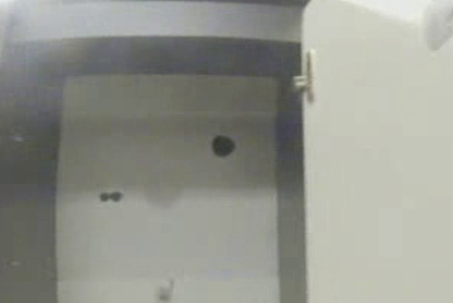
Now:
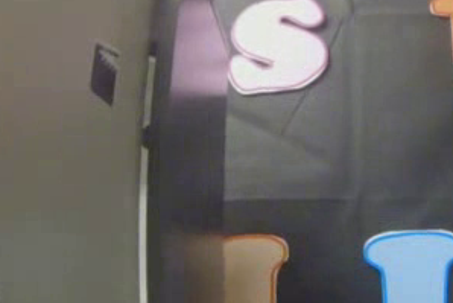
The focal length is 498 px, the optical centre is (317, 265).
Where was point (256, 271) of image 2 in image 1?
hidden
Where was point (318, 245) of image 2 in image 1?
hidden
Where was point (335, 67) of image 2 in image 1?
hidden
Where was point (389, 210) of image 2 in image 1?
hidden
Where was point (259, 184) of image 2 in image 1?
hidden
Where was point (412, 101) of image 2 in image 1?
hidden
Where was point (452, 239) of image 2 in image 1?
out of view
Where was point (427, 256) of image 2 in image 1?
out of view
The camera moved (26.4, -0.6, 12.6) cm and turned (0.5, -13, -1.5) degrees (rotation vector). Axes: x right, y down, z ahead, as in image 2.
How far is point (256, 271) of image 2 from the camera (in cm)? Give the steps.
In image 1: hidden, so can't triangulate
Depth ≈ 83.8 cm
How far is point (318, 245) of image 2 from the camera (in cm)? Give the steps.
In image 1: hidden, so can't triangulate
Depth ≈ 84.8 cm
